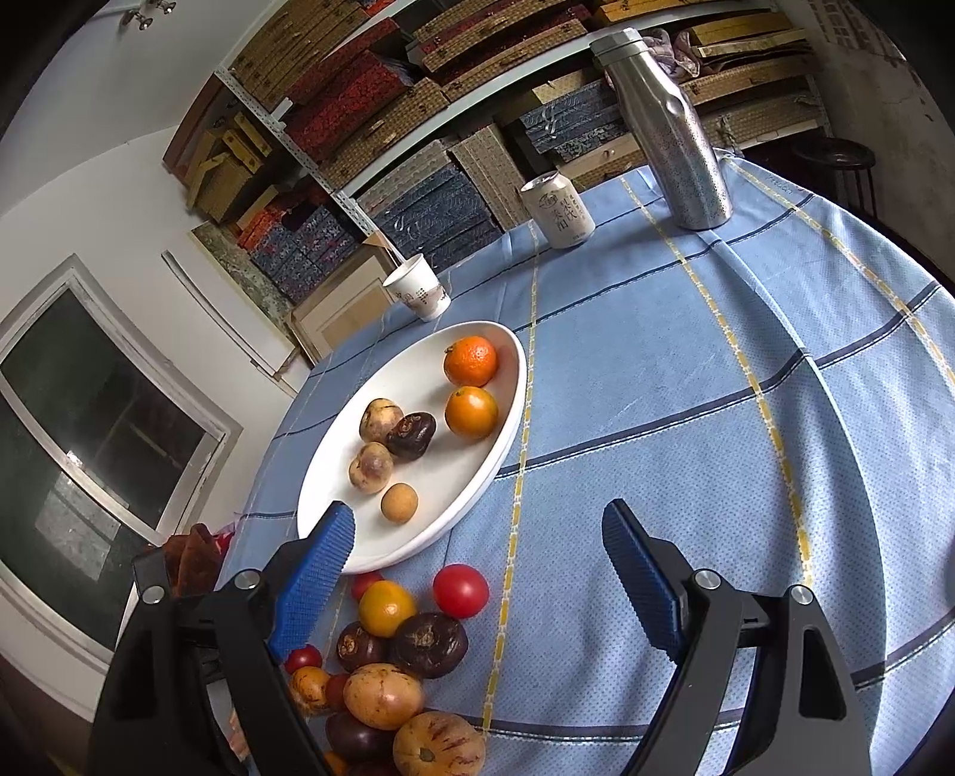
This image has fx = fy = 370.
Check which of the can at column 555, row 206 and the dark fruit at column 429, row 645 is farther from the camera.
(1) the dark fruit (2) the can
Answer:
2
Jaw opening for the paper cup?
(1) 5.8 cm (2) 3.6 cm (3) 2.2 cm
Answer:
1
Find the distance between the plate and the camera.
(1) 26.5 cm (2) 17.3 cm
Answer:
1
